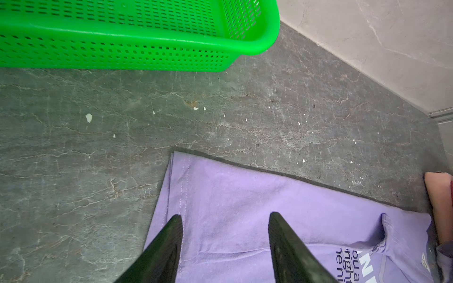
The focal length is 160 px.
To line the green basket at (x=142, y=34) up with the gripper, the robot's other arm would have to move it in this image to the right.
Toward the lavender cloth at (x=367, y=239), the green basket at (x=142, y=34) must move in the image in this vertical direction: down.
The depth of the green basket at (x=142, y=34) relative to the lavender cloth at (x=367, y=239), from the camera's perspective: closer.
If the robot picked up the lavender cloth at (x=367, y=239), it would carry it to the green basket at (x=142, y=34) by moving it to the left in the frame.
